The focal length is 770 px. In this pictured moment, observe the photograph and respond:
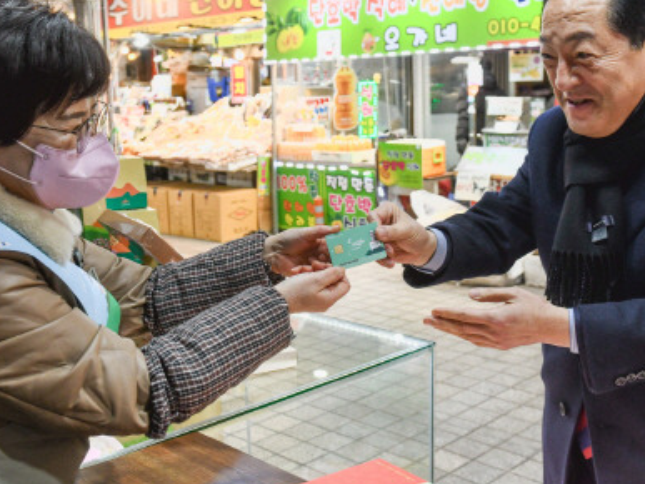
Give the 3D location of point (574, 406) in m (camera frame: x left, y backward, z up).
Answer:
(-0.51, -1.61, -0.33)

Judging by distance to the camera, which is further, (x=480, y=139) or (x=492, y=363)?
(x=480, y=139)

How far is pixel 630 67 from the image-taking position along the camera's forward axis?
1.42m

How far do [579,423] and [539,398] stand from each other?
9.27ft

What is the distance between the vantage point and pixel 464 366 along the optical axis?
485 centimetres

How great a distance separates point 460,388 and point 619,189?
3.17m

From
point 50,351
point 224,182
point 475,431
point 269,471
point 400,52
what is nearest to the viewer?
point 50,351

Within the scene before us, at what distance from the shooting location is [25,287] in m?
1.17

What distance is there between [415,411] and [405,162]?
5.06 metres

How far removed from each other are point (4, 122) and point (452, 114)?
324 inches

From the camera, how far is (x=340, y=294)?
1647mm

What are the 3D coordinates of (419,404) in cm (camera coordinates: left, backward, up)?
(-27, -216, -44)

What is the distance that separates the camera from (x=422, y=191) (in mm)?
7026

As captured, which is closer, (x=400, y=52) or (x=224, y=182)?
(x=400, y=52)

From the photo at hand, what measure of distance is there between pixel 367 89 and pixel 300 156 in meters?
1.02

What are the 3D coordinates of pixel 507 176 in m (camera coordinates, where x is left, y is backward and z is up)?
(-1.56, -6.51, 0.56)

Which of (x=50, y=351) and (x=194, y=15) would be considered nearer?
(x=50, y=351)

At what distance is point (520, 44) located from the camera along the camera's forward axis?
6.15m

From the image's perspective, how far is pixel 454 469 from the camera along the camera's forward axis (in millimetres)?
3524

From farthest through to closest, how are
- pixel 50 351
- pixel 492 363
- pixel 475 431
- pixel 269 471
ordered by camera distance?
pixel 492 363 > pixel 475 431 > pixel 269 471 > pixel 50 351

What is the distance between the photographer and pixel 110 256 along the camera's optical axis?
5.98 feet

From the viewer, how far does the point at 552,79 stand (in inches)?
59.6

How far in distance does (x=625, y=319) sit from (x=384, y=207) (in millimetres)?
709
